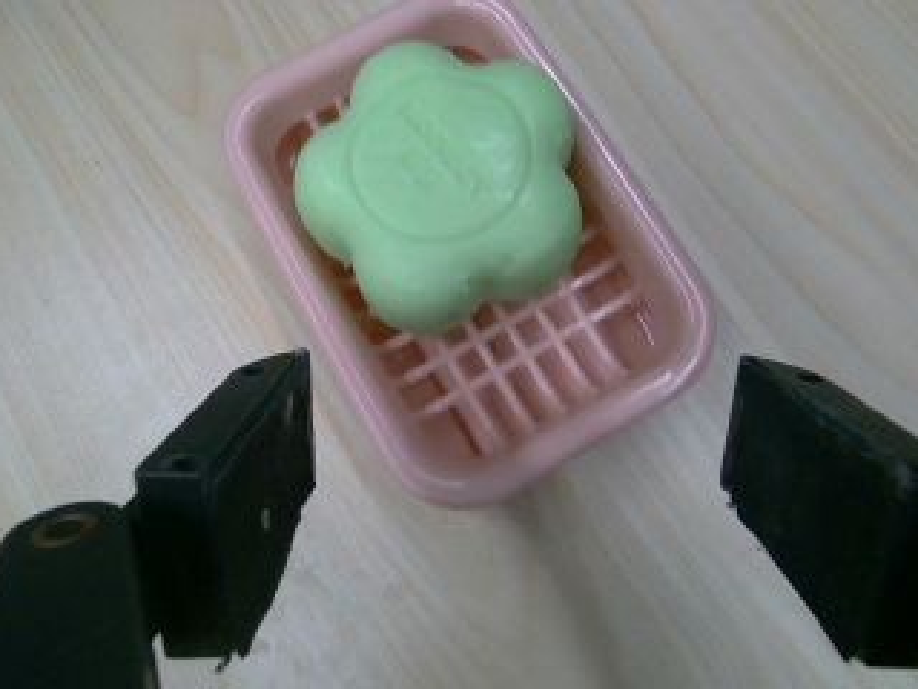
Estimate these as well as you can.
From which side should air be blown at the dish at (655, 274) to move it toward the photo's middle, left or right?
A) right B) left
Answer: A)
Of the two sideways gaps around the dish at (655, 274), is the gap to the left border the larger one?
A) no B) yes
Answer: B)
